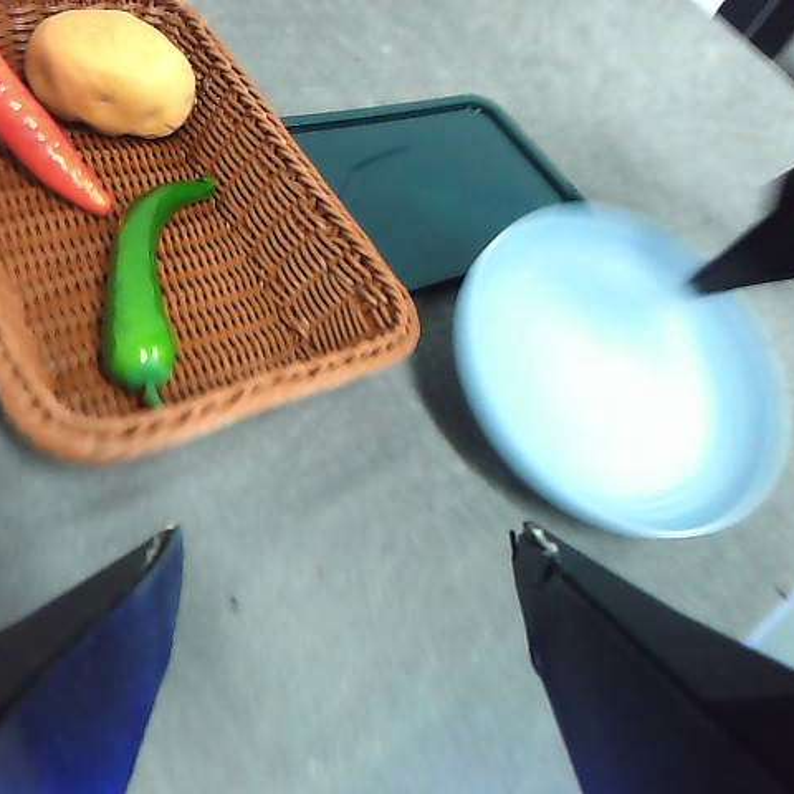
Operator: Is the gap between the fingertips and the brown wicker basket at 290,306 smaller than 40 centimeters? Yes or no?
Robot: yes
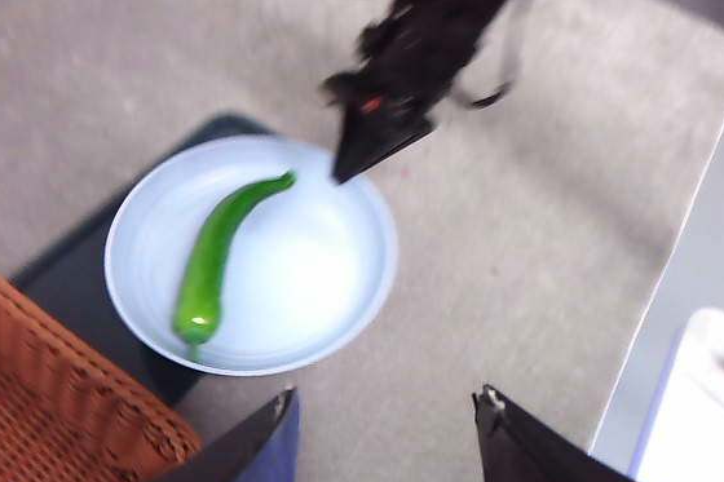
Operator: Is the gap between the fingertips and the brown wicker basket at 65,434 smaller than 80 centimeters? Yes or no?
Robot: yes
